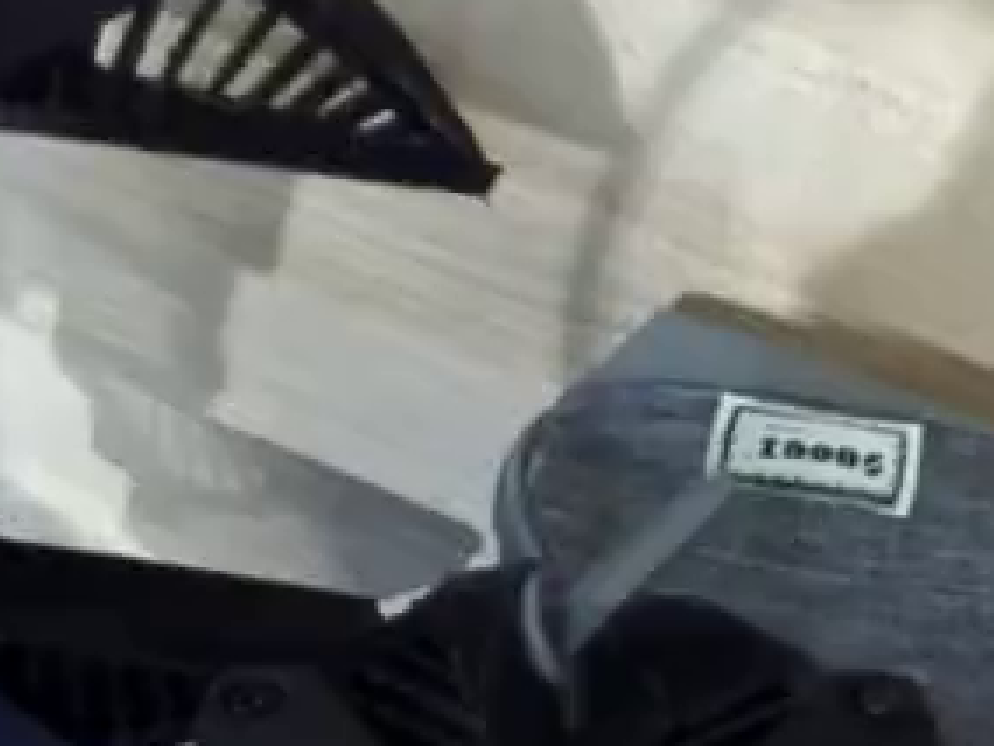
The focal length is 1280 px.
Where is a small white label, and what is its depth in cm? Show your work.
Location: (789, 446)
Opposite edges: (710, 436), (918, 471)
Size in pixels = √((918 - 710)² + (471 - 436)²) = 211 px
True size ≈ 3.7 cm
Distance = focal length × true size / size in pixels = 1280 × 3.7 / 211 = 22.4 cm
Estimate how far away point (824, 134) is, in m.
0.260
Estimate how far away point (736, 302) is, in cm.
27.6
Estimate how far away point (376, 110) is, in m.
0.200
